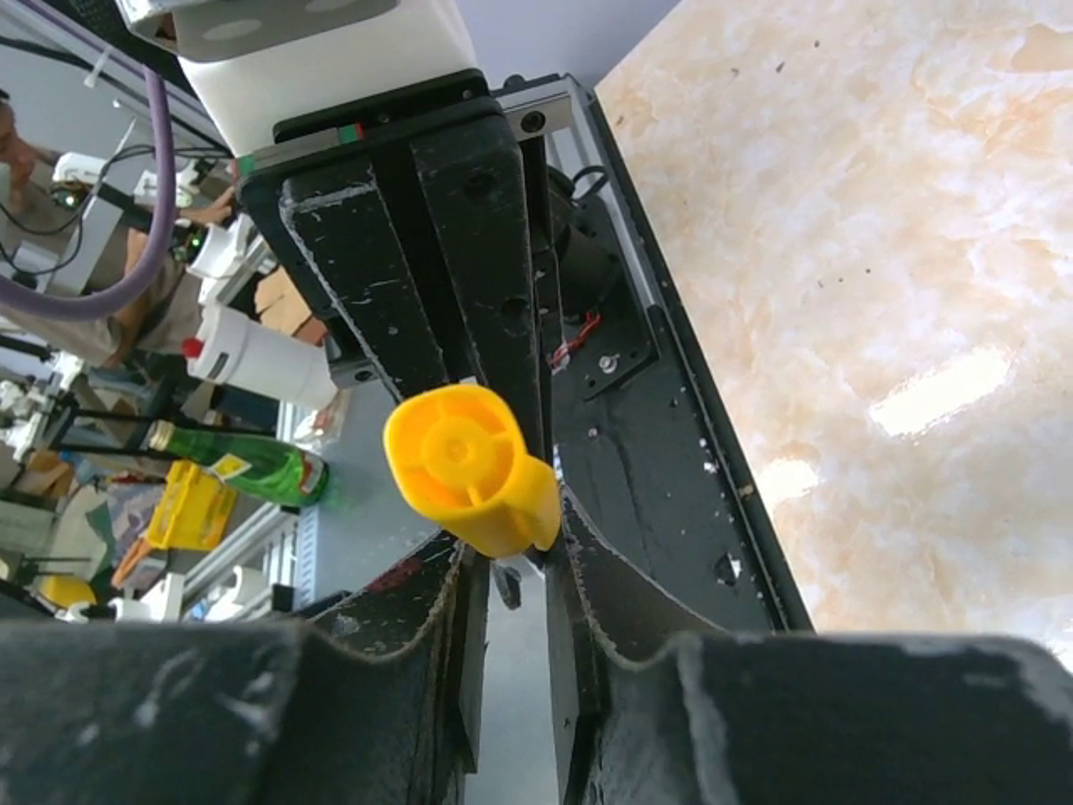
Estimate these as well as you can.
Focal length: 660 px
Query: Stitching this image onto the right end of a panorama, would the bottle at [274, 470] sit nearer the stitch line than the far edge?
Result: yes
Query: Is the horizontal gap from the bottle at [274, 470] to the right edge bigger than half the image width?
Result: yes
